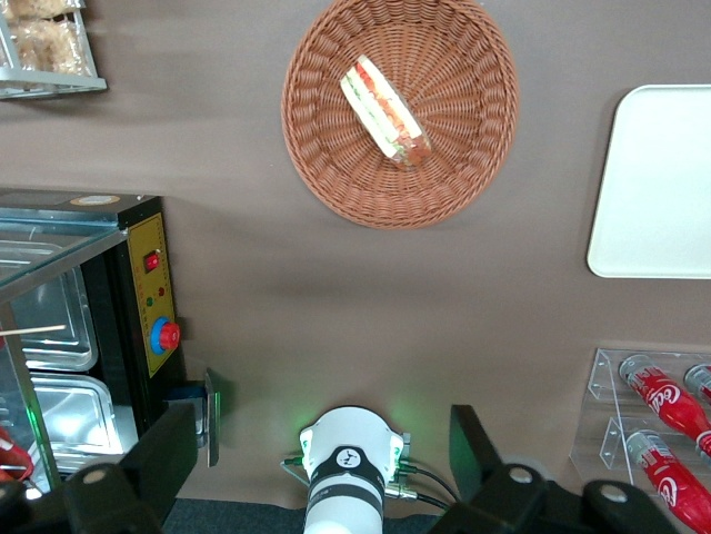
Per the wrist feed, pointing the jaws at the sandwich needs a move up.
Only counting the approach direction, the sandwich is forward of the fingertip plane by 36.6cm.
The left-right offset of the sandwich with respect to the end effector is 4.3cm right.
